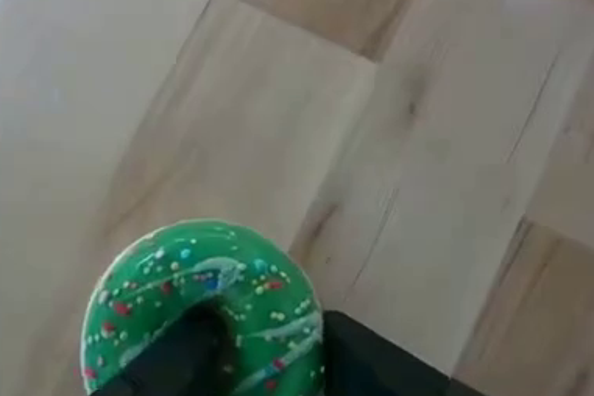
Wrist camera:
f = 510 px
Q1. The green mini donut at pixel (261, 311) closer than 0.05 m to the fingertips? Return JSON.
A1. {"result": true}

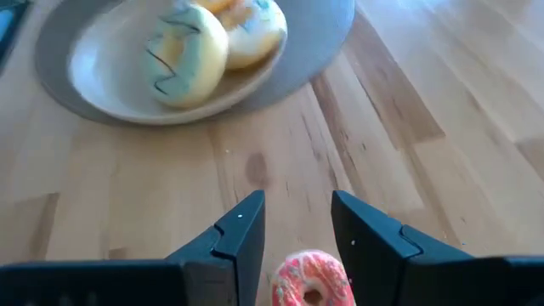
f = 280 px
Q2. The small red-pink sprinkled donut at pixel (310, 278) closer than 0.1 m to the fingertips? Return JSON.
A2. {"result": true}

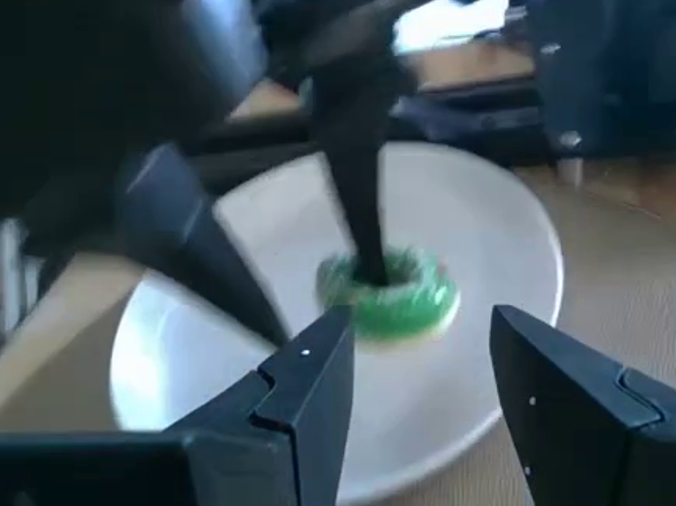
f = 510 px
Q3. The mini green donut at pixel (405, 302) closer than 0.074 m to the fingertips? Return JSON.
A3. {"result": true}

